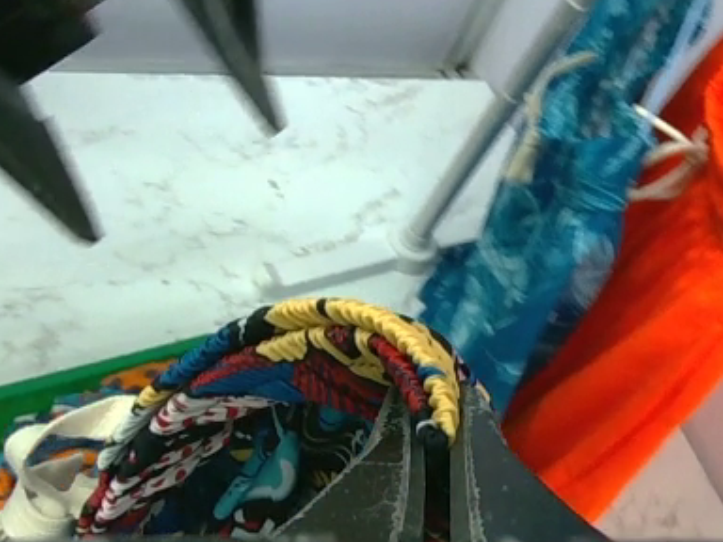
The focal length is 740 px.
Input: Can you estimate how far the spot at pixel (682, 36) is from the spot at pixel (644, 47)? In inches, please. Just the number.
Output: 1.1
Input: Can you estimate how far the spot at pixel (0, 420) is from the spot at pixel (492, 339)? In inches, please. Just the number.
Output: 14.8
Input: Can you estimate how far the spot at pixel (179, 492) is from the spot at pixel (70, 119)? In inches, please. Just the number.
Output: 27.8
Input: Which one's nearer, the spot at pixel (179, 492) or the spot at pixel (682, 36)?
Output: spot at pixel (179, 492)
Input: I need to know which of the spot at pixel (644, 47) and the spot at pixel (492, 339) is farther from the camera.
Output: spot at pixel (644, 47)
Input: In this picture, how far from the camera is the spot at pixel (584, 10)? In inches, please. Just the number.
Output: 21.8
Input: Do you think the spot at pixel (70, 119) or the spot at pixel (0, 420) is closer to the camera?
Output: spot at pixel (0, 420)
